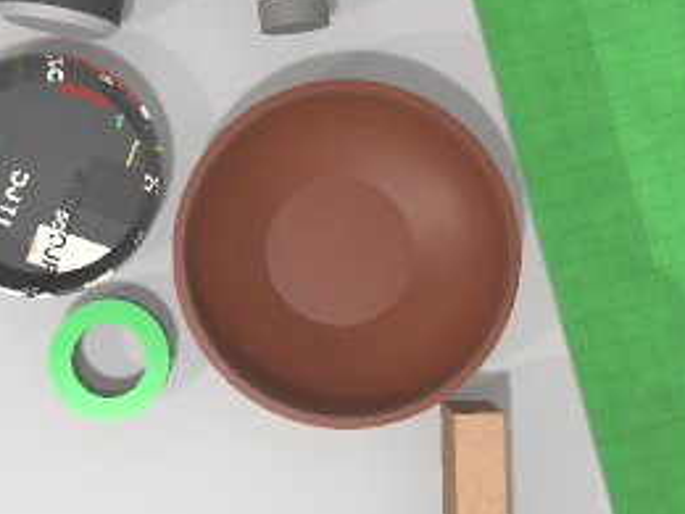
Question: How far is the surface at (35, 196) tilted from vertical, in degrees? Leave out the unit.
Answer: 90

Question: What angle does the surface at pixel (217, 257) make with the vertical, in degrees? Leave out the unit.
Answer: 54

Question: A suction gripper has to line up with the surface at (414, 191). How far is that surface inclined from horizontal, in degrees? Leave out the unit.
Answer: 25

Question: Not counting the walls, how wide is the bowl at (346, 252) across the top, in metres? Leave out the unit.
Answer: 0.135

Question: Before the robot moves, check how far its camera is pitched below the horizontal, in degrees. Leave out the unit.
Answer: 86

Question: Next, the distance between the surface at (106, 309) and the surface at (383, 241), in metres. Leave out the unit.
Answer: 0.125

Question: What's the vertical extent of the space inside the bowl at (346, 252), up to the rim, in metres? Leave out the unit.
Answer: 0.037

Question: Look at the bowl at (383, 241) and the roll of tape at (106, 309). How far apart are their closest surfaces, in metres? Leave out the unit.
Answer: 0.016

